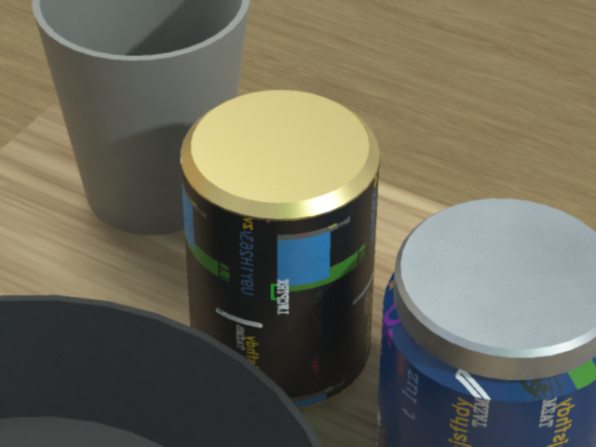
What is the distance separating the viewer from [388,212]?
2.437ft

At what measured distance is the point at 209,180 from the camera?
1.935ft

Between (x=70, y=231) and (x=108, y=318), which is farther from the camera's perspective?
(x=70, y=231)

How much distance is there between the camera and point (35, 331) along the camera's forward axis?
25.13 inches

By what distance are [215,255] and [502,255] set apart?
0.106 m

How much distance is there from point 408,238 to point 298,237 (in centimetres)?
3.9

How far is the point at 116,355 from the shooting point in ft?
2.086

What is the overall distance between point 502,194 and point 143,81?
110.2cm

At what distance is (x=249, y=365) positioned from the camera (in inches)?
24.04

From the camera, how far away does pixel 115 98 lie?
66.7cm

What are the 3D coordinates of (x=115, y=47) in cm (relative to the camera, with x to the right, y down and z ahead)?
(-8.2, -7.9, 74.0)

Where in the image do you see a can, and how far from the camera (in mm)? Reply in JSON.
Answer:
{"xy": [283, 237], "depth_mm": 586}

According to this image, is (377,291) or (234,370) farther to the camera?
(377,291)

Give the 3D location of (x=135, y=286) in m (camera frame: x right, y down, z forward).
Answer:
(-0.070, 0.027, 0.706)

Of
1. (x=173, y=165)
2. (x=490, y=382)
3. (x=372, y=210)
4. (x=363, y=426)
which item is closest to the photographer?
(x=490, y=382)

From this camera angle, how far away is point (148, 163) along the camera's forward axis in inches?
27.37

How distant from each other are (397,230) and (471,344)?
0.625 feet

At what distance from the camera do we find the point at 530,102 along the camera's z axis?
6.041ft
